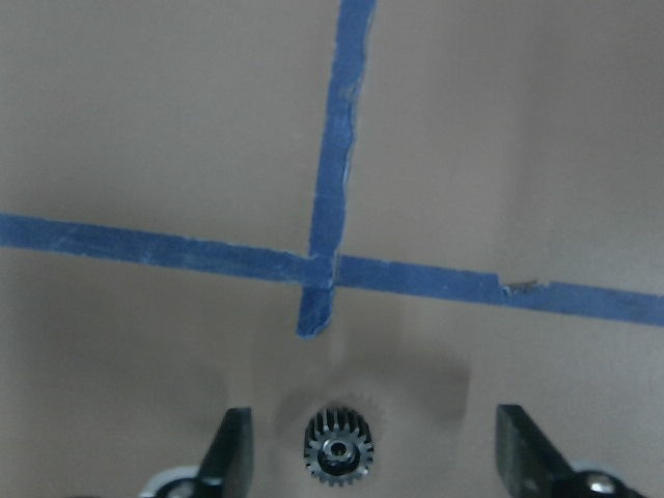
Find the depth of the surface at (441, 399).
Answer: ~6.2 inches
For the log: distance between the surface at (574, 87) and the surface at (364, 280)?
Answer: ~3.3 inches
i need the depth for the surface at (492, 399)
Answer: ~6.2 inches
